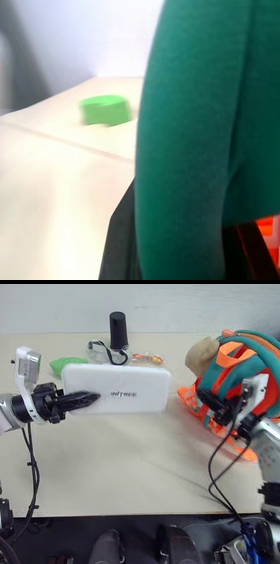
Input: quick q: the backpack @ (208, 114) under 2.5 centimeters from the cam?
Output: no
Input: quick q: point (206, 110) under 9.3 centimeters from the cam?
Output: yes
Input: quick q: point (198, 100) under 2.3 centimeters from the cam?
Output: no
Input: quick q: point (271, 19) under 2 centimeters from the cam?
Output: no
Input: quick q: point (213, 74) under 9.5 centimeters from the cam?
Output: yes
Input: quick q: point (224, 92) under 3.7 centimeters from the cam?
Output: no
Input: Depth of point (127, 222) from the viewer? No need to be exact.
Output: 7 centimeters
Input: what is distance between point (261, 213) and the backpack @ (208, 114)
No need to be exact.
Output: 3 centimeters
